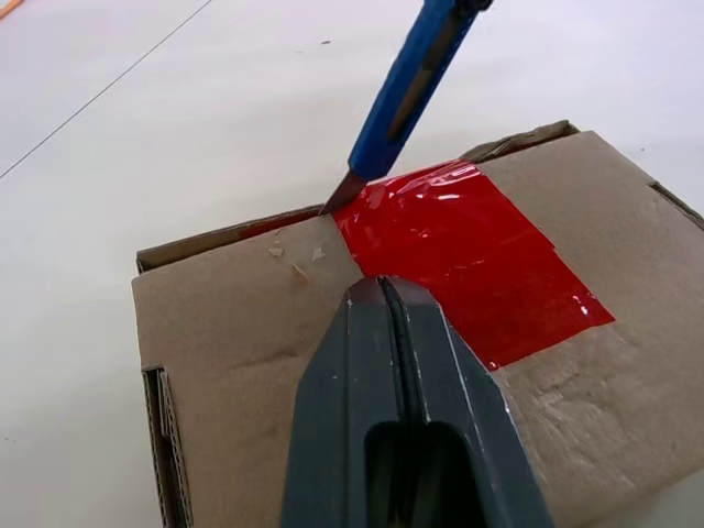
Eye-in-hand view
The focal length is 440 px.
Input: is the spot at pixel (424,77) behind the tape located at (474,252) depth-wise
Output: No
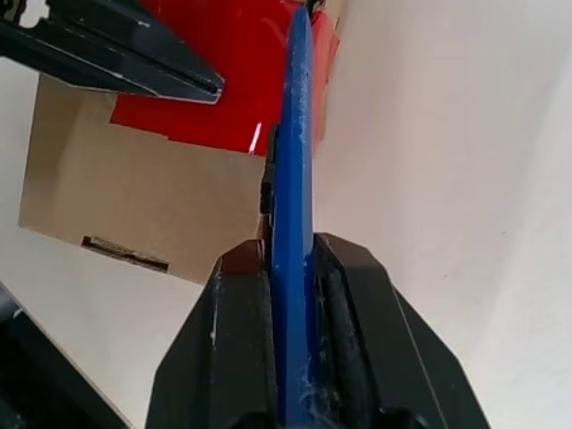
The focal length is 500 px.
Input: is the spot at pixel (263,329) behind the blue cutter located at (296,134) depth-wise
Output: No
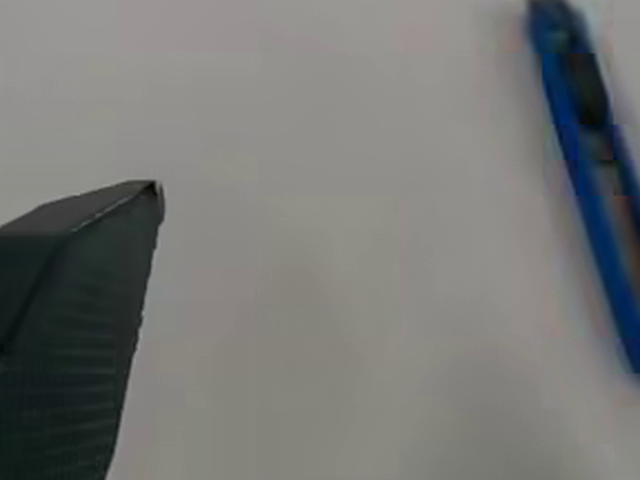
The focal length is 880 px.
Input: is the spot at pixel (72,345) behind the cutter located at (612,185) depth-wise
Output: No
